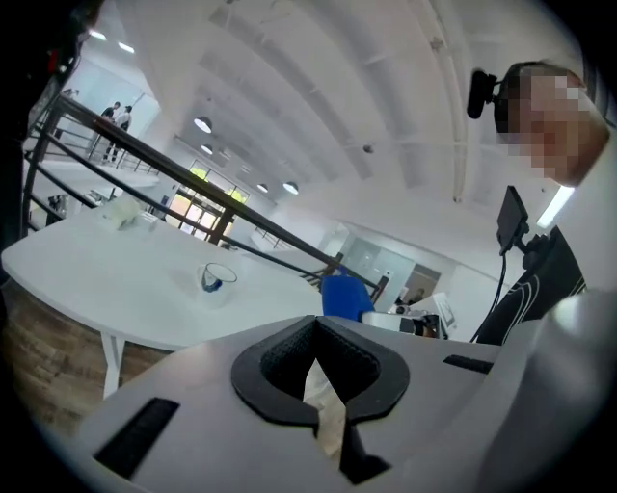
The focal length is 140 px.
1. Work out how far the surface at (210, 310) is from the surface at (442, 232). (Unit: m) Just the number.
3.613
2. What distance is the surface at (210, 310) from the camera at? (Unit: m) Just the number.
0.294
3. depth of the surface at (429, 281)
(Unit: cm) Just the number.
368.2
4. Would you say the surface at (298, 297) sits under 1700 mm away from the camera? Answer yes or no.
yes
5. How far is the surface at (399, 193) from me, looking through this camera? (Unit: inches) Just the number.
127.9
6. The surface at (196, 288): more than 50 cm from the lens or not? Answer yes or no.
no
